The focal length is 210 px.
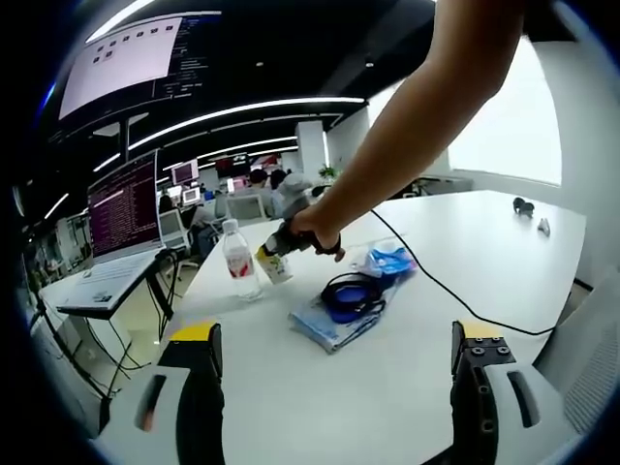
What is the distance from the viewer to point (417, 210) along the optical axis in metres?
1.001

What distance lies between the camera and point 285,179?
1.152 ft

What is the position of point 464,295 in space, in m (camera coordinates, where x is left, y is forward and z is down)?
(-0.266, 0.332, 0.112)

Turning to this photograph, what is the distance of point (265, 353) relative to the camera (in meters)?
0.273

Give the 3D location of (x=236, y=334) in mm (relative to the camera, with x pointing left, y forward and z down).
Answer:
(166, 312, 170)

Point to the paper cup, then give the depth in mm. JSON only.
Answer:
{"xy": [275, 265], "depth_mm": 432}

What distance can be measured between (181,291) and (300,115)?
5050mm

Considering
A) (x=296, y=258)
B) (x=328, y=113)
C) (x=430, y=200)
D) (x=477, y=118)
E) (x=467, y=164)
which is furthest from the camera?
(x=328, y=113)

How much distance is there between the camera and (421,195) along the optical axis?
2903mm

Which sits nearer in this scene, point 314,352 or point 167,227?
point 314,352

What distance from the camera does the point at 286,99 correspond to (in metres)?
3.426

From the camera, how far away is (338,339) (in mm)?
281

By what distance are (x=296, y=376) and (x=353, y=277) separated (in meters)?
0.269

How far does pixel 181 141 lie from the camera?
411.3cm

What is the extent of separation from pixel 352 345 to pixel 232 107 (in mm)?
4604

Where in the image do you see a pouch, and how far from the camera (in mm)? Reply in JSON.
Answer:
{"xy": [332, 324], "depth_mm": 321}

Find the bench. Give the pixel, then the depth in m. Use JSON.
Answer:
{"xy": [465, 242], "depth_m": 0.557}

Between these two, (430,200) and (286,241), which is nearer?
(286,241)

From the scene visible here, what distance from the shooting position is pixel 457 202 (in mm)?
1108

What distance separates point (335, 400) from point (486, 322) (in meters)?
0.271

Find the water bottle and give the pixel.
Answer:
[238,262]
